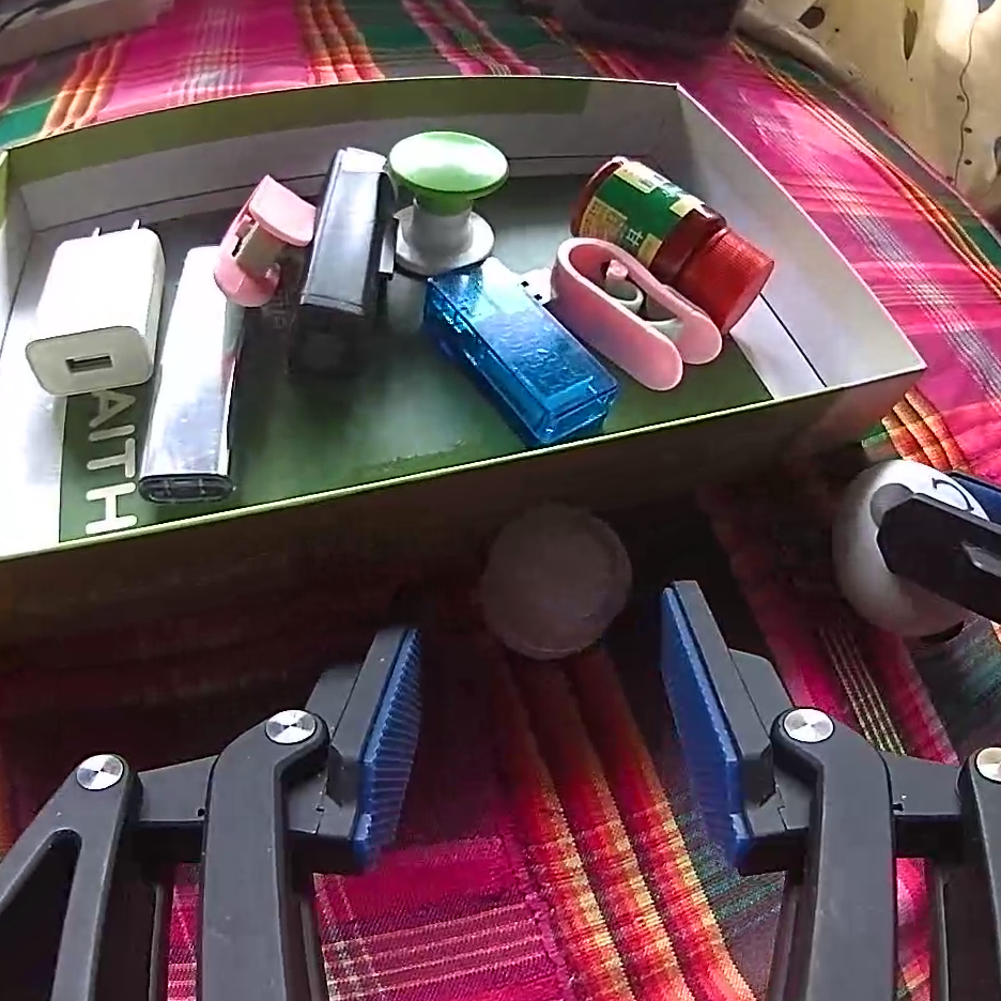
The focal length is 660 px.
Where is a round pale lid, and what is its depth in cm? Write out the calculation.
Pixel: (555, 581)
Endpoints: (503, 644), (602, 519)
Apparent span = √((602 − 503)² + (644 − 519)²) = 159 px
True span ≈ 3.1 cm
Distance = focal length × true span / apparent span = 660 × 3.1 / 159 = 12.9 cm
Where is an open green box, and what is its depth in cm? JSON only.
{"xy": [351, 559], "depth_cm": 12.0}
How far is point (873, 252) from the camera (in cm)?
25.6
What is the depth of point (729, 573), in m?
0.15
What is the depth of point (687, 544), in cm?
15.1
